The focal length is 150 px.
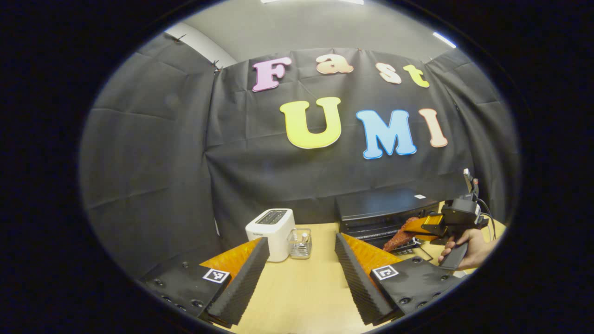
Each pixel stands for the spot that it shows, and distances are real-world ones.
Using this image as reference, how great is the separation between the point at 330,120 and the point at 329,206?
1.788 ft

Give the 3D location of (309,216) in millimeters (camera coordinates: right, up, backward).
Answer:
(70, -298, -801)

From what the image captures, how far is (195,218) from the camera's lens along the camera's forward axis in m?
0.605

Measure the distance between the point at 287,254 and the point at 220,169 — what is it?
0.647 metres

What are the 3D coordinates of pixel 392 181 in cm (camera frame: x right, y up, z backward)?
(55.9, -7.6, -73.3)

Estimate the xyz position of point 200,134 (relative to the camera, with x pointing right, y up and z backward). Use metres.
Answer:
(-0.572, 0.242, -0.726)

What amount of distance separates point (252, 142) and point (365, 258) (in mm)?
834

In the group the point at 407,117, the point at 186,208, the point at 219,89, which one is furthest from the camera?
the point at 219,89

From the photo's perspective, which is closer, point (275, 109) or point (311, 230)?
point (311, 230)

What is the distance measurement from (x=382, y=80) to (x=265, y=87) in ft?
2.685

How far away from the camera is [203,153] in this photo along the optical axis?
2.483 ft

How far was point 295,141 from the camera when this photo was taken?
80.0 cm

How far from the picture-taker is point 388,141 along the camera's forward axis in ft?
2.418

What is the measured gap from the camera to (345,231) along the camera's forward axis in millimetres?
397

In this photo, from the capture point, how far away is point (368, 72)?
73.5 centimetres

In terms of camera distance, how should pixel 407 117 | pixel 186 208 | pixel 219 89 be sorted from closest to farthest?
pixel 186 208 → pixel 407 117 → pixel 219 89

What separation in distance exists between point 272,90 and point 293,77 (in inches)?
7.11

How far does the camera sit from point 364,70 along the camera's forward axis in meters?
0.738

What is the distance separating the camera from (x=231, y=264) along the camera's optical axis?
3.14 inches

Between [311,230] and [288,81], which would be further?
[288,81]

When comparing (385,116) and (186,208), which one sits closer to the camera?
(186,208)

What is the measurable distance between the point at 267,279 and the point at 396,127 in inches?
41.83

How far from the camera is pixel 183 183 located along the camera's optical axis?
0.578 meters
